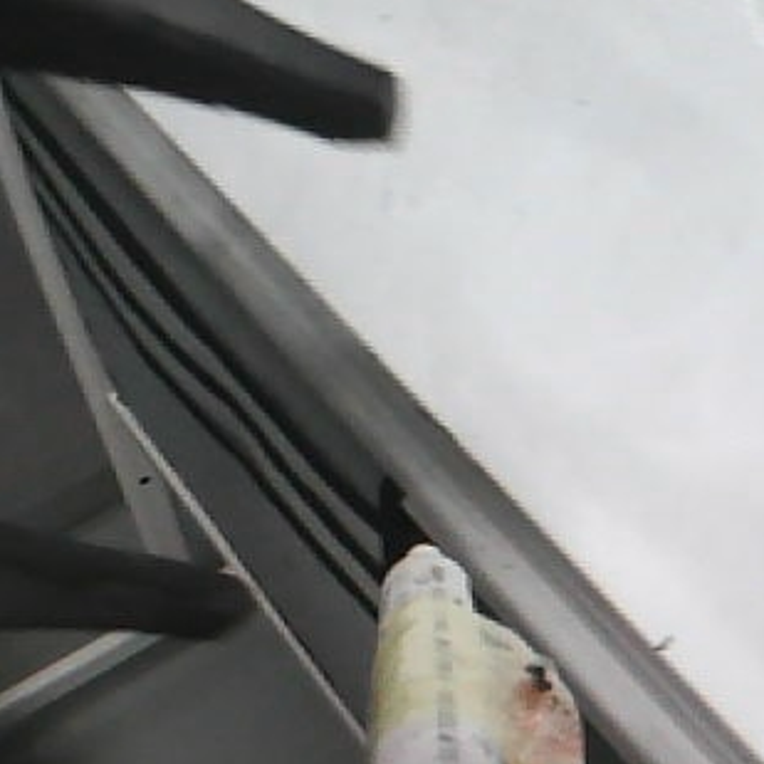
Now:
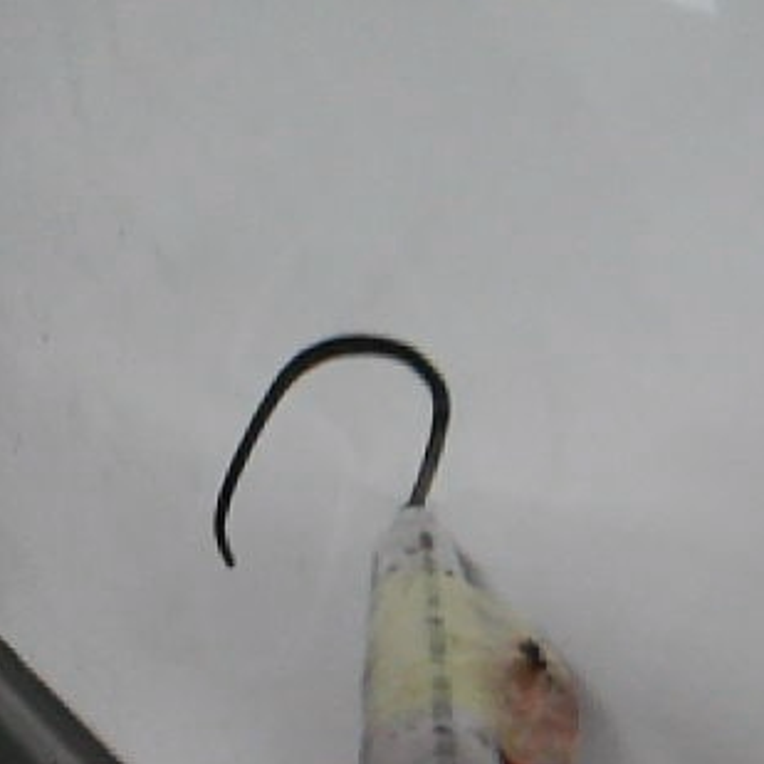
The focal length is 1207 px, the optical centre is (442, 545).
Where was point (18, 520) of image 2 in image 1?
[499, 296]
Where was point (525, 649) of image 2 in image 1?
moved
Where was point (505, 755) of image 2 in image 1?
moved
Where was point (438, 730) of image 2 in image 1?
moved
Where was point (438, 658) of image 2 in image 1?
moved
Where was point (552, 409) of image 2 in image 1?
out of view
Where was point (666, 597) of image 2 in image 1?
out of view
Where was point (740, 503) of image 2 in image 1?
out of view
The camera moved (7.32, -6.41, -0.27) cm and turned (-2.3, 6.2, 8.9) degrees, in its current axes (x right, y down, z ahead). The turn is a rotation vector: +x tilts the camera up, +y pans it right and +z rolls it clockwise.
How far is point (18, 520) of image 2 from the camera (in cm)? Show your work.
Match in image 1: (499, 296)
Lens distortion: small
Corrected for the turn = (499, 296) rotated by (2.3, -6.2, -8.9) degrees = (325, 249)
Disparity in x = 325 - 18 = 307 px
Pixels from centre = 325 - 442 = -117 px
Depth = (focal length × move right - pixels from centre × move ahead) / disparity = (1207 × 7.32 - (-117) × (-0.27)) / 307 = (8835.24 - 31.59) / 307 = 8803.65 / 307 = 28.7 cm
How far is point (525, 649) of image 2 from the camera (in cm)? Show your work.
Match in image 1: it moved, so can't triangulate
Estimated depth ≈ 15.6 cm
